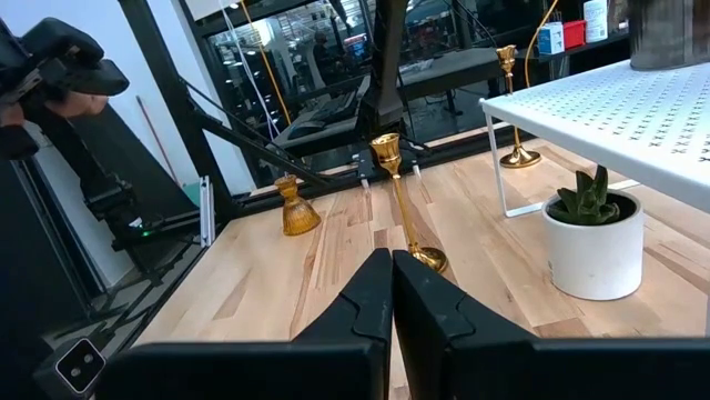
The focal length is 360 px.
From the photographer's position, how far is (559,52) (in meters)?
2.43

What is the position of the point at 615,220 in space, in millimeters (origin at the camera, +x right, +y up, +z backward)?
(208, -16, -293)

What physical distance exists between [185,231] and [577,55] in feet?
9.60

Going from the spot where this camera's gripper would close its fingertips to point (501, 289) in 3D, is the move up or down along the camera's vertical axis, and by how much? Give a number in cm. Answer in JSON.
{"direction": "down", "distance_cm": 7.0}

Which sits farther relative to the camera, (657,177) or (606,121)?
(606,121)

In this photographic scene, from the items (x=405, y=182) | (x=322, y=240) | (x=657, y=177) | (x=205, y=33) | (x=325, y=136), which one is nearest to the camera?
(x=657, y=177)

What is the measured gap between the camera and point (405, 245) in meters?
0.49

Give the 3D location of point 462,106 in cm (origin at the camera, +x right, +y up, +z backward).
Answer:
(95.0, 90.6, -342.7)

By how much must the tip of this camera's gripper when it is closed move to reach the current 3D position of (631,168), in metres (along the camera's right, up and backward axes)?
(0.138, 0.037, -0.088)

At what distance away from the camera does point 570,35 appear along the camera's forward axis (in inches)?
93.35

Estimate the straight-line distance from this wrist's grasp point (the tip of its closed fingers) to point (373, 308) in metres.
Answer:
0.04

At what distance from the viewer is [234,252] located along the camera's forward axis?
623mm

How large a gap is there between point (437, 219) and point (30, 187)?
2838mm

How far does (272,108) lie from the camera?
350.1 centimetres

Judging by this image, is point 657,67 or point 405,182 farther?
point 405,182

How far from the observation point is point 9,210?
2169 millimetres

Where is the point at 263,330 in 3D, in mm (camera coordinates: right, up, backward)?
(-113, -147, -410)

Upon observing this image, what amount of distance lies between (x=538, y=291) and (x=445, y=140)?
23.79 inches

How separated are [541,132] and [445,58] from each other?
1107 millimetres

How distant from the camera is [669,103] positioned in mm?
257

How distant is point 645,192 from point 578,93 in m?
0.20

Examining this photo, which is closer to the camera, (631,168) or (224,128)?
(631,168)

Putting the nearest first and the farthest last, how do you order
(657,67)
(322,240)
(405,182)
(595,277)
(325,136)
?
(595,277), (657,67), (322,240), (405,182), (325,136)

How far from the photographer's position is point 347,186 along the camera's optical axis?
30.15 inches

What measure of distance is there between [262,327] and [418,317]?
15.13 inches

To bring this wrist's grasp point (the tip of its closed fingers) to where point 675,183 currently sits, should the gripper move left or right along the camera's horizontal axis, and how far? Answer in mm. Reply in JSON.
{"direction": "right", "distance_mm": 138}

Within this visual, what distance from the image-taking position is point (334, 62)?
3392mm
